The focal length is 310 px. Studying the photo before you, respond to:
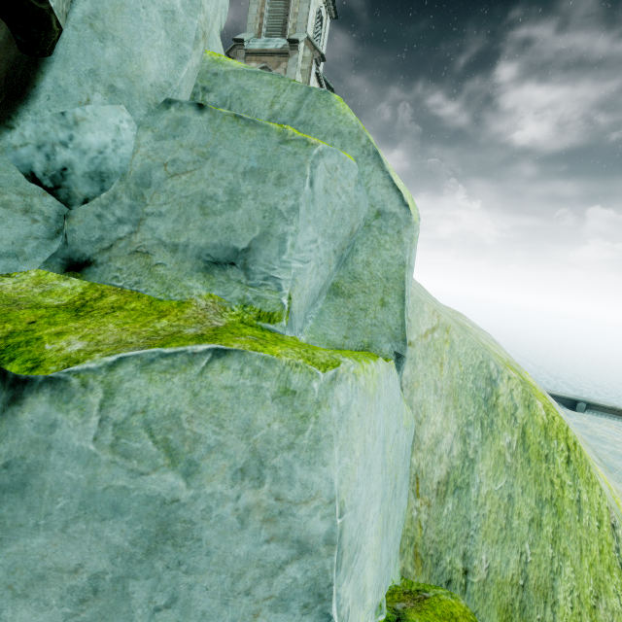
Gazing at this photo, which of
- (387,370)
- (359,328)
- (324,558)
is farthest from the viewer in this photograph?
(359,328)

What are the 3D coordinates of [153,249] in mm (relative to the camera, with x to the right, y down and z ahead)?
(-793, -310, 1562)

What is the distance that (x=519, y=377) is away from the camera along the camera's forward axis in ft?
12.3

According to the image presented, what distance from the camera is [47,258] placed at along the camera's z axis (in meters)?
1.57

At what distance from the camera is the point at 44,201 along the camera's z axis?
1.46m

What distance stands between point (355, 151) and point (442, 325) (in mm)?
2055

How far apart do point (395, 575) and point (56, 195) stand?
351 cm

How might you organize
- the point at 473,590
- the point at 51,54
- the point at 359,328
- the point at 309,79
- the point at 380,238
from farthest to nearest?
the point at 309,79
the point at 473,590
the point at 380,238
the point at 359,328
the point at 51,54

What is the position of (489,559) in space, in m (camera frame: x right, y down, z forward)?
(1.68, 2.34, 2.93)

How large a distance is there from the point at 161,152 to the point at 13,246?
2.72 feet

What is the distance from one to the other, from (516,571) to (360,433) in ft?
9.96

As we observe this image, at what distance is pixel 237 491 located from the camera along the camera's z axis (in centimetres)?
99

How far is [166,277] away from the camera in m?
1.52

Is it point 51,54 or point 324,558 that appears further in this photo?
point 51,54

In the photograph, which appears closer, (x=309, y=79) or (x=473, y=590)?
(x=473, y=590)

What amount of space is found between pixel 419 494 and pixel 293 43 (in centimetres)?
2776

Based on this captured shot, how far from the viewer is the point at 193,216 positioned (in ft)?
5.24

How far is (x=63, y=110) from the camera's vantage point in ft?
4.53

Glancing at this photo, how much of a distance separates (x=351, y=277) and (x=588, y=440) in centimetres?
1975

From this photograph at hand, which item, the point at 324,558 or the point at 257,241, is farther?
the point at 257,241

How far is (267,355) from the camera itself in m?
1.08

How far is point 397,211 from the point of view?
2.65 meters

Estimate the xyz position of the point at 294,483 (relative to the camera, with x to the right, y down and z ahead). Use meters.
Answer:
(-0.05, 0.56, 1.02)
